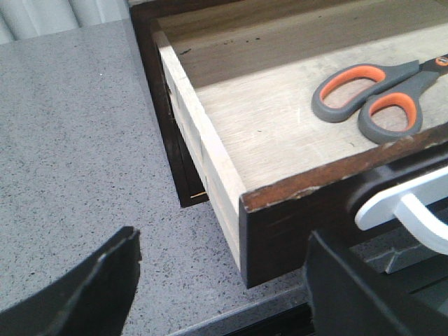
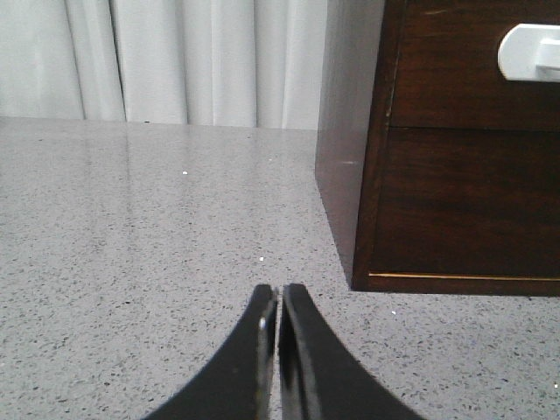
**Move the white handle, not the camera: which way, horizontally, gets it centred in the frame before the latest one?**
left

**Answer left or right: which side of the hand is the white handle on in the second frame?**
right

